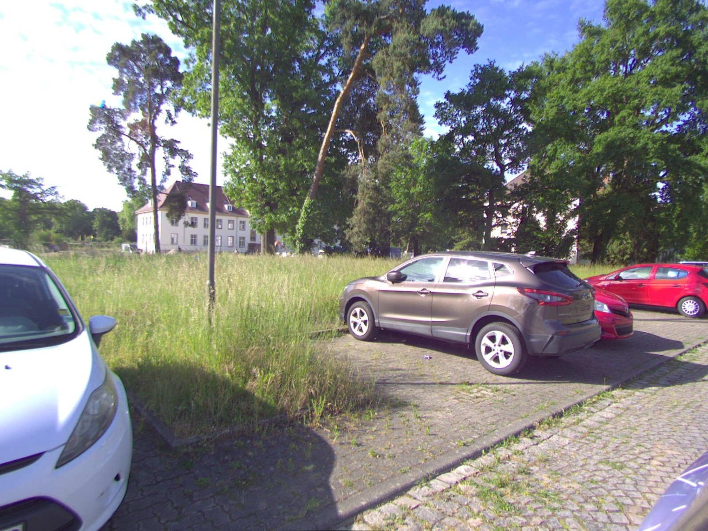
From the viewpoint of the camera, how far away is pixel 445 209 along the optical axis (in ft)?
125

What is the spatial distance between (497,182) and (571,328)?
30.1 metres

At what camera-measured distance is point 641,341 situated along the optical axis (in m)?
8.42

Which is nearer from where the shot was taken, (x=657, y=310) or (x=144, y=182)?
(x=657, y=310)

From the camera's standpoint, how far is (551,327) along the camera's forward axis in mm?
5509

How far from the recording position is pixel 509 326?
5843 mm

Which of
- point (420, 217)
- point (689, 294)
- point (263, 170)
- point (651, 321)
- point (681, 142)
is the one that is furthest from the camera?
point (420, 217)

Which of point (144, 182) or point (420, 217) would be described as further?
point (420, 217)

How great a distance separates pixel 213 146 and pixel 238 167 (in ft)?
97.6

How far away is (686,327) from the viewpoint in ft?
34.2

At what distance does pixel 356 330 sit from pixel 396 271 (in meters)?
1.40

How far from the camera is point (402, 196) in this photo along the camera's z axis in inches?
2217

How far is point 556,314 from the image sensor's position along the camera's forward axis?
18.2ft

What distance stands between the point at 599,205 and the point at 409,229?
81.2ft

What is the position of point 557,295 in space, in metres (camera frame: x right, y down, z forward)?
(2.52, 0.36, 5.56)

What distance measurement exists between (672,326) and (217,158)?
1068 centimetres

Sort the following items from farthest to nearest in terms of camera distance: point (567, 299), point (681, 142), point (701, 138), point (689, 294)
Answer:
point (701, 138), point (681, 142), point (689, 294), point (567, 299)

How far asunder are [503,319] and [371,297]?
2.39 metres

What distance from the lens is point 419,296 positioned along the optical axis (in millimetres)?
6806

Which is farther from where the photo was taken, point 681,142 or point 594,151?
point 594,151

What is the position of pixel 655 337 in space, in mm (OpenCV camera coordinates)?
(5981, 1375, 8992)

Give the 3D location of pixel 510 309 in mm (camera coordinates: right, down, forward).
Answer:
(2022, 541, 5777)

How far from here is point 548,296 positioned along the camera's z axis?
5563 millimetres
